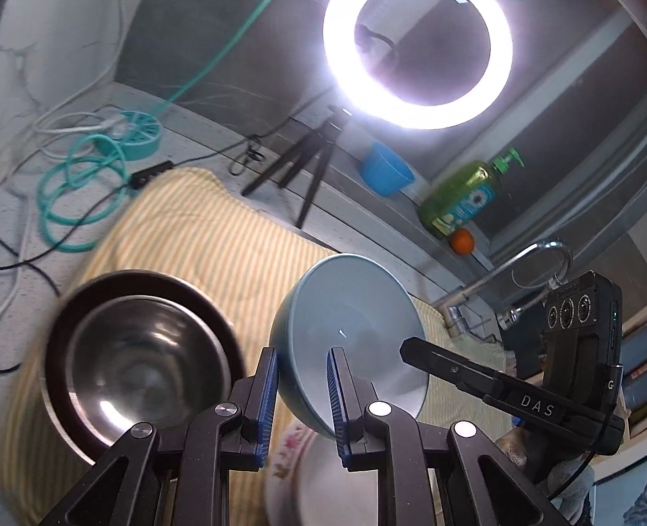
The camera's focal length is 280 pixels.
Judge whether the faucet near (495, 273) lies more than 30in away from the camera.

No.

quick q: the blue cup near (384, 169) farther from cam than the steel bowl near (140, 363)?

Yes.

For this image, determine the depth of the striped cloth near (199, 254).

11.2in.

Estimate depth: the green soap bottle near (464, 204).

21.1in.

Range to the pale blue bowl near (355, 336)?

6.9in.

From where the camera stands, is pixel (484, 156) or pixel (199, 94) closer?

Pixel (199, 94).

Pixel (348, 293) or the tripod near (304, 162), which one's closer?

Pixel (348, 293).

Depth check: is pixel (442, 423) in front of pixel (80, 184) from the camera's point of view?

No.

